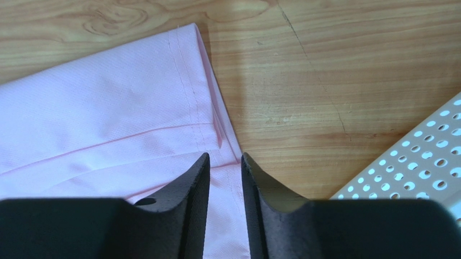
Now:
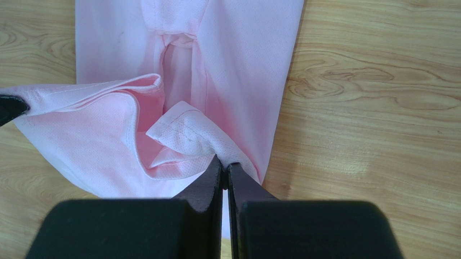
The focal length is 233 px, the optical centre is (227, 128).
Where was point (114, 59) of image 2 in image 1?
out of view
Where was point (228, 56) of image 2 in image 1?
out of view
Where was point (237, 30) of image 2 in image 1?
out of view
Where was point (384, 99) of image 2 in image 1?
[194, 16]
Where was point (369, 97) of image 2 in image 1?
[177, 18]
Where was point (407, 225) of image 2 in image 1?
[262, 151]
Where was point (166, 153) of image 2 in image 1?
out of view
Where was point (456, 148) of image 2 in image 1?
[279, 58]
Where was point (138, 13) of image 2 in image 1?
out of view
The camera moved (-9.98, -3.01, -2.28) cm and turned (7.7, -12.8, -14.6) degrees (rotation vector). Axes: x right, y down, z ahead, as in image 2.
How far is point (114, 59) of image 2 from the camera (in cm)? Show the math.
Match in image 1: out of view, so can't triangulate
Depth ≈ 24.9 cm
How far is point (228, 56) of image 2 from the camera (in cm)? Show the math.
Match in image 1: out of view, so can't triangulate
Depth ≈ 20.9 cm
